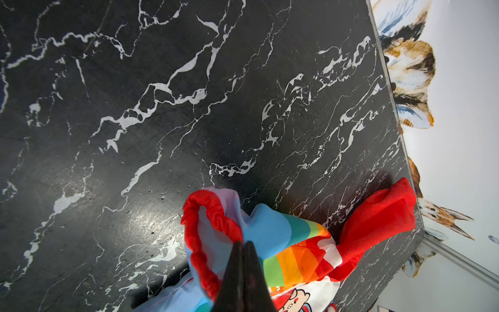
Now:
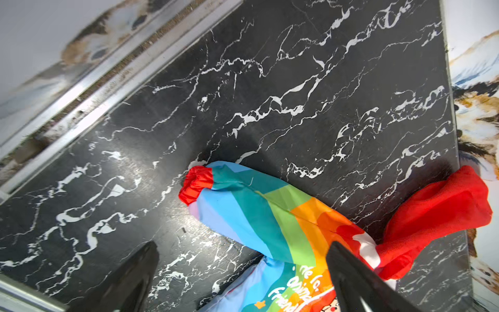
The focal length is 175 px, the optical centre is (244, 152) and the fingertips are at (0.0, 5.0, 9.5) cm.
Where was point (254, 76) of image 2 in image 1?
[111, 59]
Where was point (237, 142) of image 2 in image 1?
[121, 157]
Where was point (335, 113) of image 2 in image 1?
[251, 90]
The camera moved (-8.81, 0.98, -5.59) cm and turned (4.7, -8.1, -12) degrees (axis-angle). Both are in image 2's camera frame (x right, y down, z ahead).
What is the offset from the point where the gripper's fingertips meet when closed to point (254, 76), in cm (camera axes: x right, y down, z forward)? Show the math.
Match in image 1: (111, 59)
Lens distortion: small
With the camera's turn undone = (111, 59) rotated by (-4.7, 8.1, 12) degrees = (168, 63)
Parallax in x = 168 - 254 = -86 px
Pixels from centre = 168 - 244 = -76 px
Depth = (focal length * move right - pixels from centre * move ahead) / parallax = (175 * (-8.81) - (-76) * (-5.59)) / (-86) = (-1541.75 - 424.84) / (-86) = -1966.59 / (-86) = 22.9 cm
Right of the camera: about 1.3 cm
Down from the camera: about -9.3 cm
From the fingertips = (right, down, depth) - fingertips = (1.3, -9.3, 22.9) - (0.0, 5.0, 9.5) = (1.3, -14.3, 13.4) cm
Between the fingers? no
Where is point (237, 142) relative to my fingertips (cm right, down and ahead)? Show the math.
Match in image 1: (121, 157)
Lens distortion: small
With the camera's turn undone = (121, 157) rotated by (-4.7, 8.1, 12) degrees = (155, 149)
Parallax in x = 155 - 237 = -82 px
Pixels from centre = 155 - 244 = -89 px
Depth = (focal length * move right - pixels from centre * move ahead) / parallax = (175 * (-8.81) - (-89) * (-5.59)) / (-82) = (-1541.75 - 497.51) / (-82) = -2039.26 / (-82) = 24.9 cm
Right of the camera = (x - centre x) * depth / focal length = (237 - 244) * 24.9 / 175 = -1.0 cm
Down from the camera = (y - centre y) * depth / focal length = (142 - 152) * 24.9 / 175 = -1.4 cm
From the fingertips = (right, down, depth) - fingertips = (-1.0, -1.4, 24.9) - (0.0, 5.0, 9.5) = (-1.0, -6.4, 15.4) cm
Between the fingers? no
